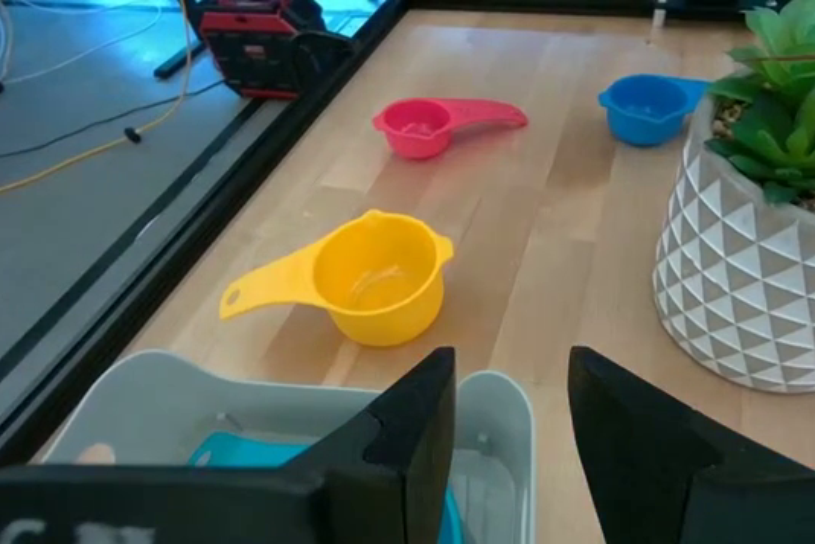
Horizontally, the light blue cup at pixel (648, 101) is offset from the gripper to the right.
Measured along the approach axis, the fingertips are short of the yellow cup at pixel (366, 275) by 22.0 centimetres.
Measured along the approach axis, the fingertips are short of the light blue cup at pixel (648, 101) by 35.0 centimetres.
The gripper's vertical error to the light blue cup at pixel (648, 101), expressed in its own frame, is 5.5 centimetres up.
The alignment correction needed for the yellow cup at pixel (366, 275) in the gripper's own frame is 7.8 centimetres left and 5.7 centimetres down.
